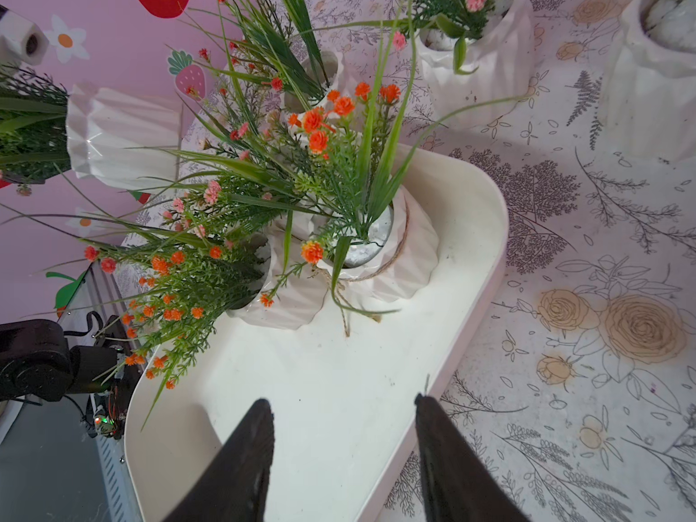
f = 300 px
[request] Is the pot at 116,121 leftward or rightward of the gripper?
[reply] left
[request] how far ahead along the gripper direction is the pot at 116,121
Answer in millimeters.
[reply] 194 millimetres
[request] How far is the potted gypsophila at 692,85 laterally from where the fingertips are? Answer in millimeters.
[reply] right by 186 millimetres
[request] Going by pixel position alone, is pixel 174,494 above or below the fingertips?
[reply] below
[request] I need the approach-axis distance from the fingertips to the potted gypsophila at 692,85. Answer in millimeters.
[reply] 120 millimetres
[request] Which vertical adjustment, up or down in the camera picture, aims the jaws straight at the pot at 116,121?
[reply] up
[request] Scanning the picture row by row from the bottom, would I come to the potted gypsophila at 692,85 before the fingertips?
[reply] no
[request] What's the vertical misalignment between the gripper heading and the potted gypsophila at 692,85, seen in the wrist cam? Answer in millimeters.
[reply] up by 87 millimetres
